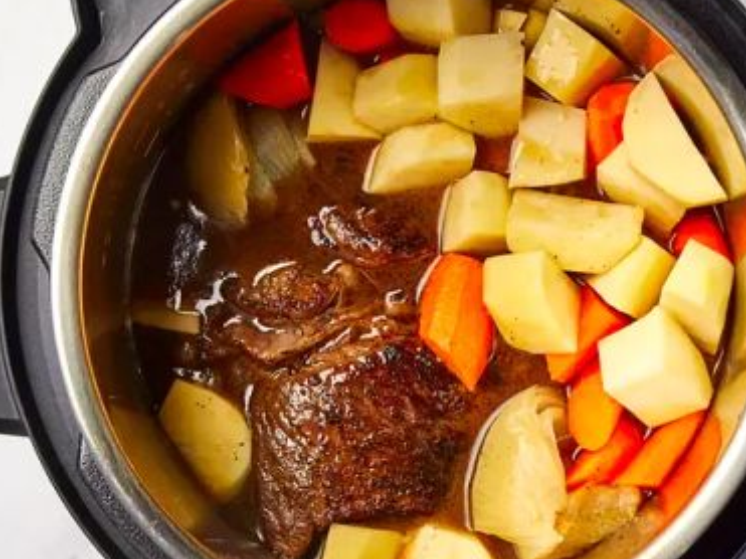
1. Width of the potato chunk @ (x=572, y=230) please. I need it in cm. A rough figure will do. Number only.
5
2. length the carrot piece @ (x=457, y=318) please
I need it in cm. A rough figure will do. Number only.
5
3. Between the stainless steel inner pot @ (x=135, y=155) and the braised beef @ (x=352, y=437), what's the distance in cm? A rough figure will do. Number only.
13
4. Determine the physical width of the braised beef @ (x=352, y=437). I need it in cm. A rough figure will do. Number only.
8
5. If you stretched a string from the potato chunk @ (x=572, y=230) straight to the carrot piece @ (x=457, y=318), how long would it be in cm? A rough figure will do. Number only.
5
